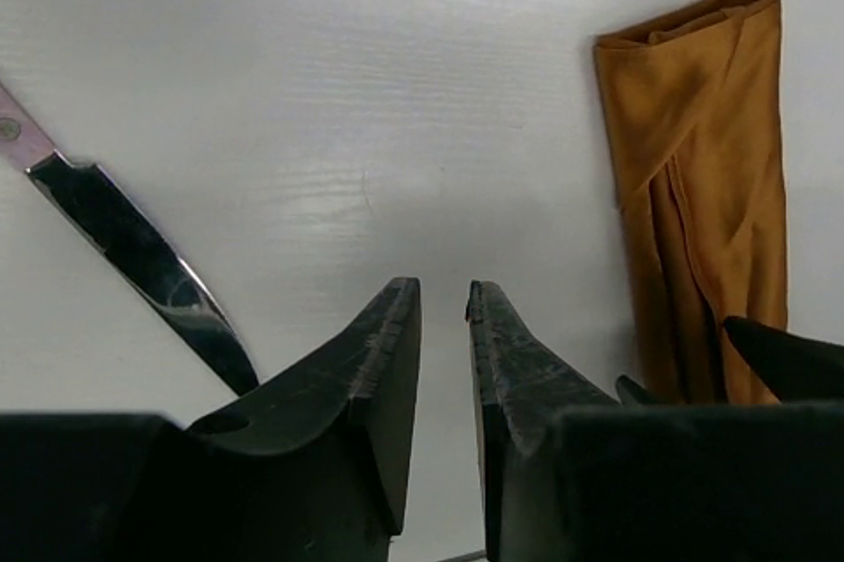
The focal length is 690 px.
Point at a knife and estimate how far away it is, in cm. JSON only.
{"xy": [85, 194], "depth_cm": 20.9}
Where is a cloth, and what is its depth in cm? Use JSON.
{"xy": [686, 76], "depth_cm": 27.3}
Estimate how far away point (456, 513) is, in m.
0.326
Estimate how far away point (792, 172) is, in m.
0.355
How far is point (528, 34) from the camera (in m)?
0.261
